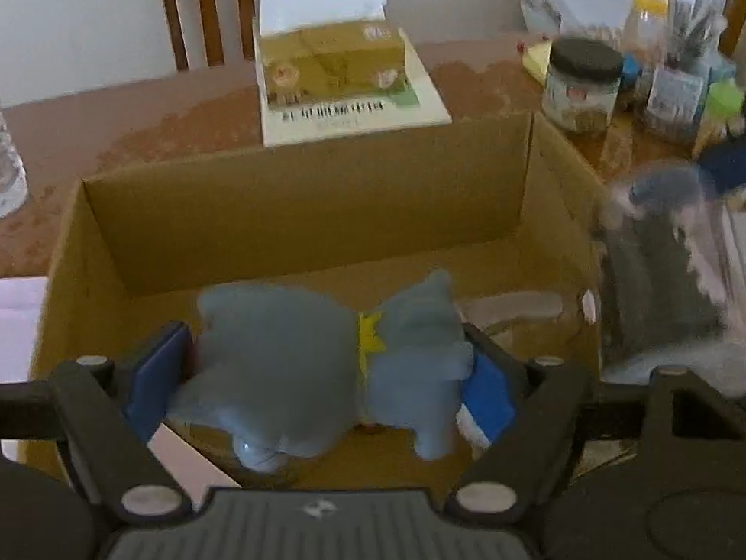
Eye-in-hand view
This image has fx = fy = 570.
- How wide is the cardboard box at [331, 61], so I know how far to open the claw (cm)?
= 7.1
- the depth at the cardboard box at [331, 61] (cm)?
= 49.7
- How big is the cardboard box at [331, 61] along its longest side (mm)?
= 129
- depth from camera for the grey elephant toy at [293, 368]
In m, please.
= 0.126
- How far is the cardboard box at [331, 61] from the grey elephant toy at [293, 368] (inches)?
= 15.9
